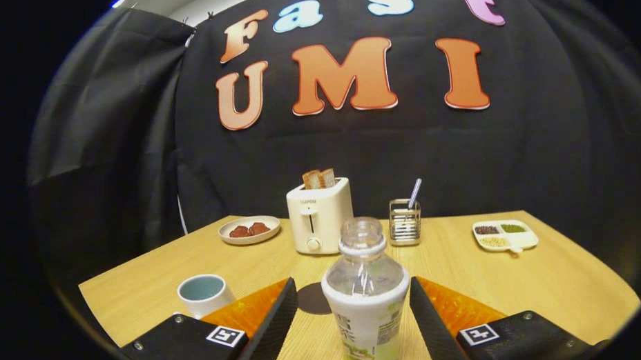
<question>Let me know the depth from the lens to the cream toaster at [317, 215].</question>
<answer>around 17.5 in</answer>
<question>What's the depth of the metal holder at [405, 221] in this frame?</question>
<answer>around 18.2 in</answer>
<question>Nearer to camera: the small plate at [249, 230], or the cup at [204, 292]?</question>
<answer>the cup</answer>
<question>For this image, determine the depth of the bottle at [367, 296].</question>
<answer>around 4.6 in</answer>
